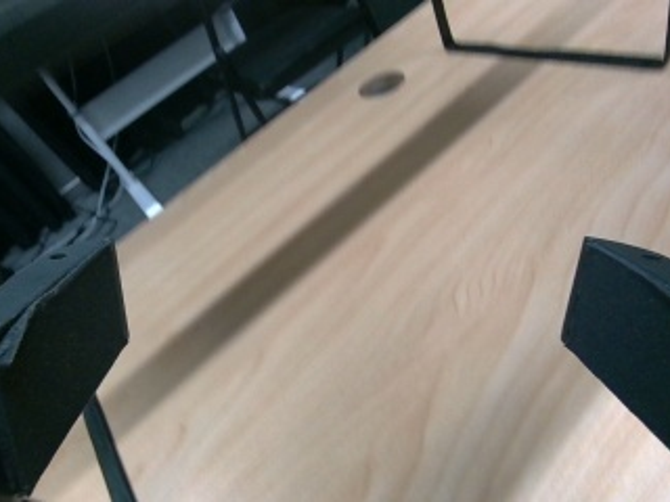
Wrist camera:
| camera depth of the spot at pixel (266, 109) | 1.65 metres |
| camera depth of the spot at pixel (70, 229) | 1.84 metres |
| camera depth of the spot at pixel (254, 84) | 1.42 metres |
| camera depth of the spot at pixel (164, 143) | 2.09 metres |
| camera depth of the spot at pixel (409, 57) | 0.57 metres |
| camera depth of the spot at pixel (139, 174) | 1.96 metres |
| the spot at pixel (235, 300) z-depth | 0.38 metres |
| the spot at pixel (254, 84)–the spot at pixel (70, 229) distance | 1.05 metres |
